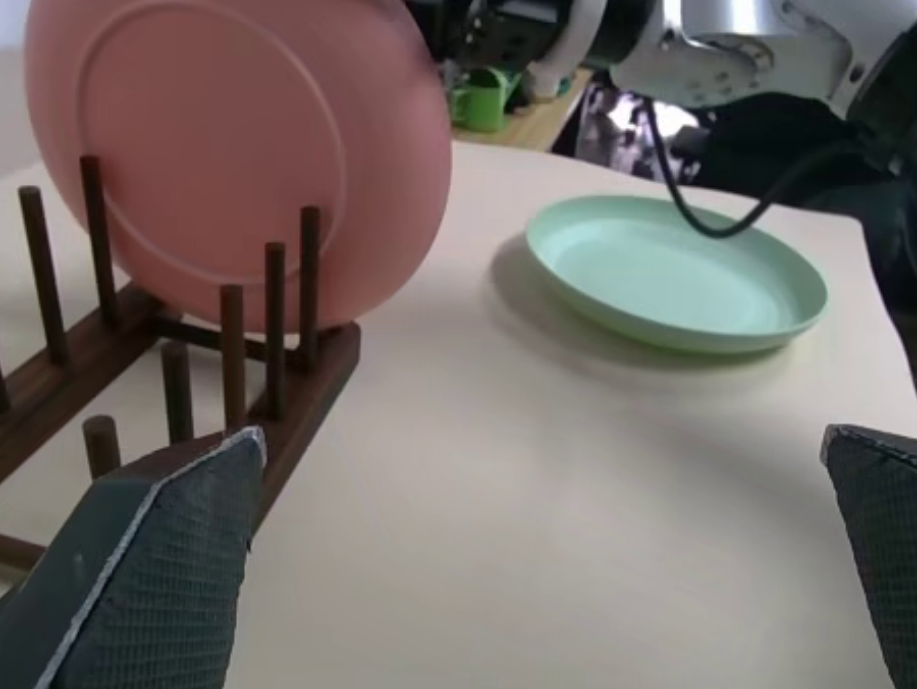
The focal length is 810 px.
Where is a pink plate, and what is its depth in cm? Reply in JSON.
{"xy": [241, 70], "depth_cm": 30.3}
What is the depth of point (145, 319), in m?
0.390
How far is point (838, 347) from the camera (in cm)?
48.2
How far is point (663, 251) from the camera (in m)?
0.570
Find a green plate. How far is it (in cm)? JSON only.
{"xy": [626, 259], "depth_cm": 54.9}
